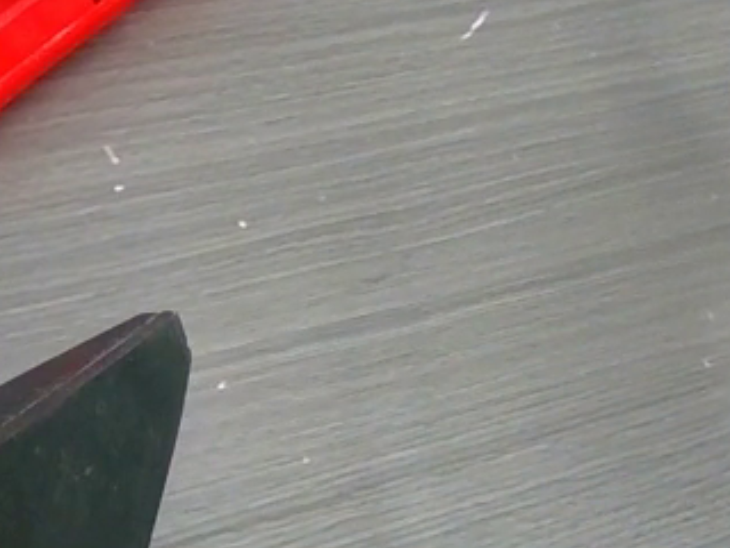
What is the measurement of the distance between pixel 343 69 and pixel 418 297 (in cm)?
12.4

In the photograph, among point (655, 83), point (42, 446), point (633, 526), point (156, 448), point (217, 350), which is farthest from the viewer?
point (655, 83)

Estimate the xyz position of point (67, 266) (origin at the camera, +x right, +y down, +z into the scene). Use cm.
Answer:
(-12.1, -0.4, 42.3)

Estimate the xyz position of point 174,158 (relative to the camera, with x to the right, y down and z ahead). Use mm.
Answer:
(-83, -51, 448)

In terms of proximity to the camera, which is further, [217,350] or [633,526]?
[217,350]

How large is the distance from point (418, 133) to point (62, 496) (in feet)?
1.191

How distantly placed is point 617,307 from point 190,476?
0.190 meters

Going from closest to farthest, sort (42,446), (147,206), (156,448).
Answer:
(42,446) → (156,448) → (147,206)

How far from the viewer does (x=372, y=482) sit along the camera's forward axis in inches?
15.30

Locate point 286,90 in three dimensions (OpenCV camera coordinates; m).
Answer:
(-0.036, -0.086, 0.467)

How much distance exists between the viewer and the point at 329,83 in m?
0.470

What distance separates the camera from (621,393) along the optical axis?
408 mm

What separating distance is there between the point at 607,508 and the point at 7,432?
1.059 feet

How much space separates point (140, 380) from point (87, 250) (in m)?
0.304

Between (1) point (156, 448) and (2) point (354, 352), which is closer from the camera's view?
(1) point (156, 448)

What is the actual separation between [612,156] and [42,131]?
10.22 inches

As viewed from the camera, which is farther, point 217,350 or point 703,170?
point 703,170

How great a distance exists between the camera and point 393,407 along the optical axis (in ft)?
1.320

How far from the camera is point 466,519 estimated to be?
38.4cm

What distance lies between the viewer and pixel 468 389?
0.407 metres

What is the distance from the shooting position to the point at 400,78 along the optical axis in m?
0.473

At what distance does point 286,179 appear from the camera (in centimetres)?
44.6

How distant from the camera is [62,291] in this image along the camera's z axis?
41.9cm
